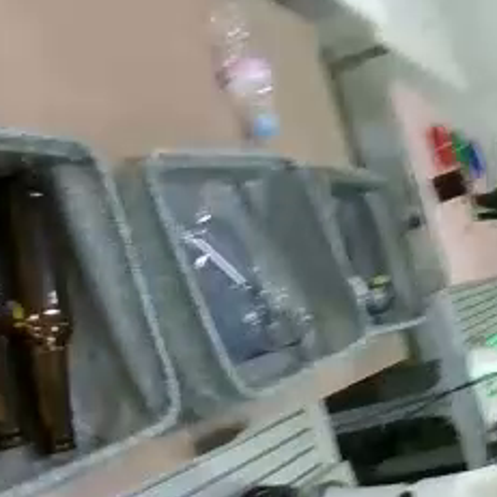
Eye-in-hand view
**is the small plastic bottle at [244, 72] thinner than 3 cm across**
nope

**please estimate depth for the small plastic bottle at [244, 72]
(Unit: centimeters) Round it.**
93

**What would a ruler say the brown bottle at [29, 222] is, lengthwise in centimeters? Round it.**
19

